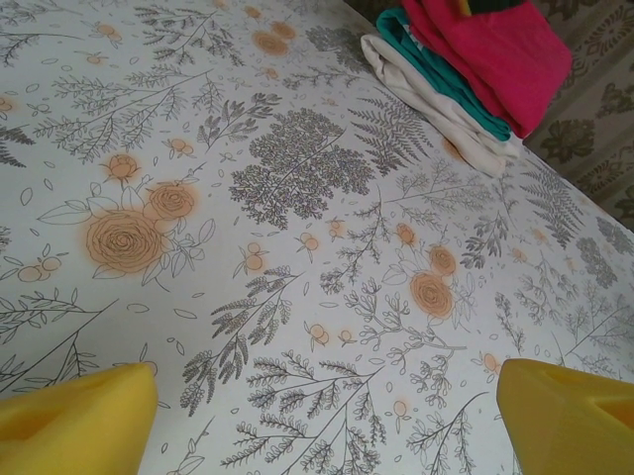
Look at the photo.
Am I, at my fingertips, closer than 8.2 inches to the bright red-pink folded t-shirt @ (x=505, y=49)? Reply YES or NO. NO
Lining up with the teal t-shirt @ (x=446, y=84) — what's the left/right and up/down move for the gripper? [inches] 5.4 inches to the right / 1.5 inches up
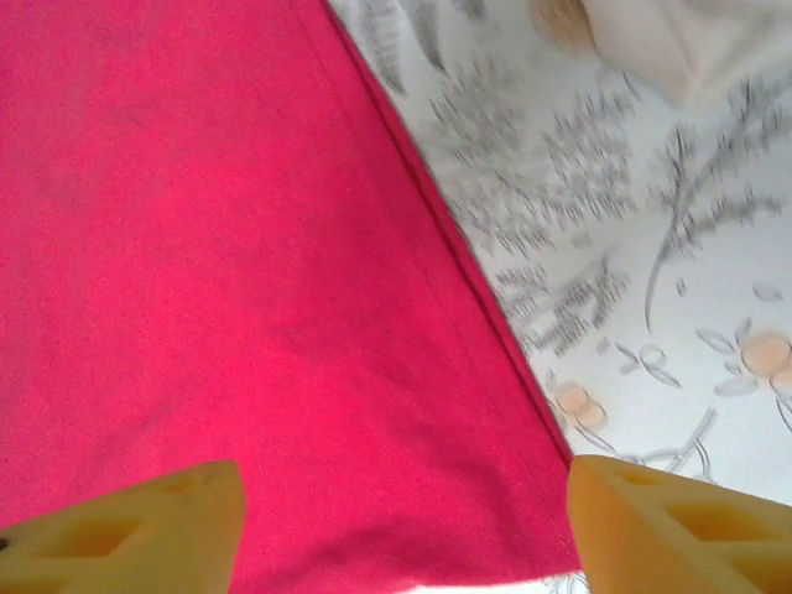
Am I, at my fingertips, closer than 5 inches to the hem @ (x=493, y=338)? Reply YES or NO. YES
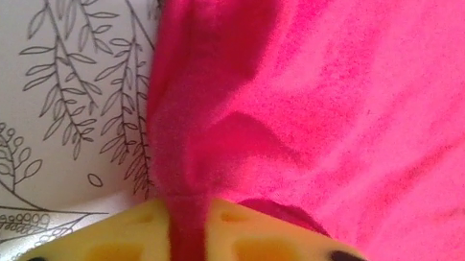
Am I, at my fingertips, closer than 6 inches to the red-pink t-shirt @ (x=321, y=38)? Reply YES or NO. YES
